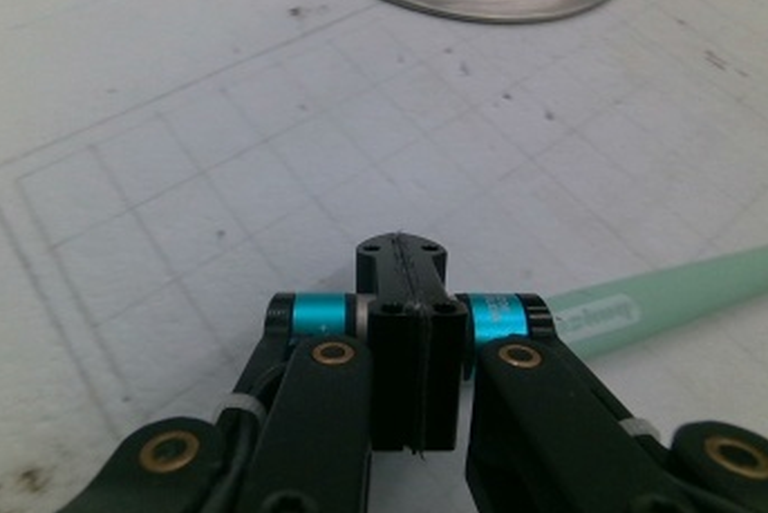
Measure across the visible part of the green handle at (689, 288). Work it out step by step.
Physical size ≈ 1.4 cm
Opposite edges: (684, 265), (696, 318)
Size in pixels = √((696 − 684)² + (318 − 265)²) = 54 px
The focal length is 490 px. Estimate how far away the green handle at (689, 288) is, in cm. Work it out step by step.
Depth = focal length × physical size / size in pixels = 490 × 1.4 / 54 = 12.7 cm
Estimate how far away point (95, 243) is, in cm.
11.7
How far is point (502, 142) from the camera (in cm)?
14.3
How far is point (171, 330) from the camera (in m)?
0.108
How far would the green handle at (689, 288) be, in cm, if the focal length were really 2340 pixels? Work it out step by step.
Depth = focal length × physical size / size in pixels = 2340 × 1.4 / 54 = 60.7 cm
